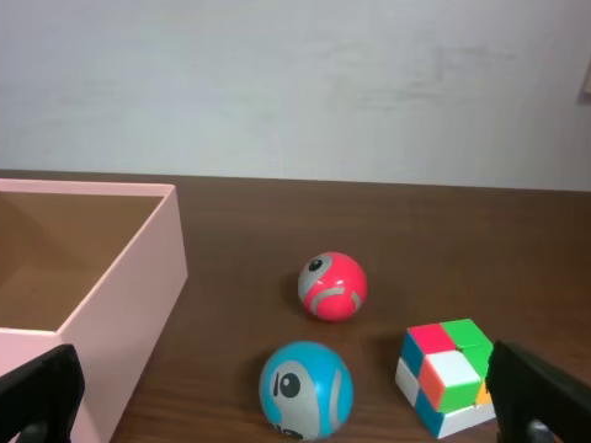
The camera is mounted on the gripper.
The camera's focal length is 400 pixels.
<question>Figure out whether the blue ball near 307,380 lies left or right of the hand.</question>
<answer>Right.</answer>
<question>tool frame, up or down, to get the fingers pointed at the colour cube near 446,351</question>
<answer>Down.</answer>
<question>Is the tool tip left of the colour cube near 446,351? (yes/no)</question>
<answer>Yes.</answer>
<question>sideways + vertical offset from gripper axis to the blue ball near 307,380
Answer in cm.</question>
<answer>Right 1.8 centimeters / down 11.2 centimeters.</answer>
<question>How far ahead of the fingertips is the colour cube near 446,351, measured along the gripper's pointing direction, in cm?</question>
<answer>12.9 centimeters.</answer>
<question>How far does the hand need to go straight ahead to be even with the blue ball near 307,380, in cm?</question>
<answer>10.2 centimeters.</answer>
